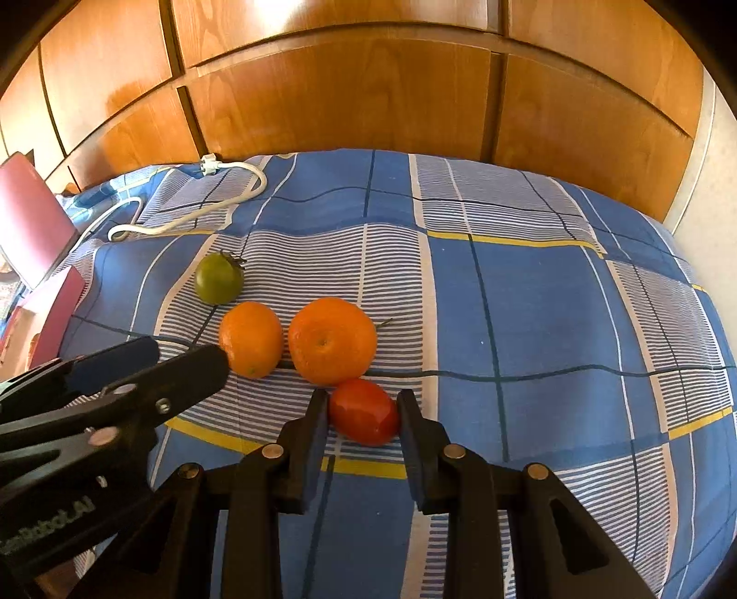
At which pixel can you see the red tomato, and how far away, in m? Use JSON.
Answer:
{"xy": [363, 409], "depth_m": 0.106}

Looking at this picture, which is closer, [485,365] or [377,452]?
[377,452]

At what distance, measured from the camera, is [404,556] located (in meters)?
0.082

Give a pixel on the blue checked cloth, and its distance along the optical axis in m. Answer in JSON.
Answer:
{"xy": [530, 299], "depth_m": 0.152}

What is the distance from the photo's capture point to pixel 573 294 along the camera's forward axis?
0.492 feet

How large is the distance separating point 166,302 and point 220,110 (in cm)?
27.5

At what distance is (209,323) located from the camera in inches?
6.29

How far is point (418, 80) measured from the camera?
0.730ft

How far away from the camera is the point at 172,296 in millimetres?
172

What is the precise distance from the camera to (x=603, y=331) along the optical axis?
0.132 meters

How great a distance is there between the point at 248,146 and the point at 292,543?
405mm

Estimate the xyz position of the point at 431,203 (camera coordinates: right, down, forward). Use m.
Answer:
(0.056, -0.096, 0.214)

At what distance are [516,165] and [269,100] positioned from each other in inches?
12.34

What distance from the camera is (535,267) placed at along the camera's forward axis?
0.546 ft

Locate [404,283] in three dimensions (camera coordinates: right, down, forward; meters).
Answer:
(0.025, -0.022, 0.164)

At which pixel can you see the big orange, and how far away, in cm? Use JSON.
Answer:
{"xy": [331, 345], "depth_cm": 11.3}

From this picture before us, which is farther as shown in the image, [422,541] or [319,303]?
[319,303]

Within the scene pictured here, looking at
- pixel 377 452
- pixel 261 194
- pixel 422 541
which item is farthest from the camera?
pixel 261 194

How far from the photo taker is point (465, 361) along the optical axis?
0.438ft
